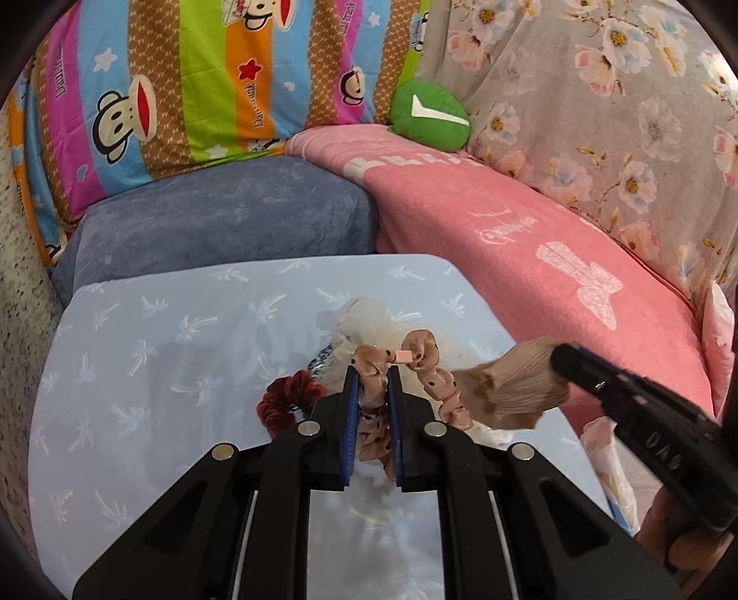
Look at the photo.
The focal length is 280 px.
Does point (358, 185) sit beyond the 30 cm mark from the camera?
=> yes
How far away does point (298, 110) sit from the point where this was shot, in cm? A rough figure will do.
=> approx. 72 cm
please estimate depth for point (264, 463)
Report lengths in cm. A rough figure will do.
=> approx. 6 cm
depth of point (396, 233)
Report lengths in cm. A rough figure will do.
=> approx. 65 cm
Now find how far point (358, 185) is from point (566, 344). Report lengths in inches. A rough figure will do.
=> approx. 26 in
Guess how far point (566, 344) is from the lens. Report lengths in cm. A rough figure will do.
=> approx. 14 cm
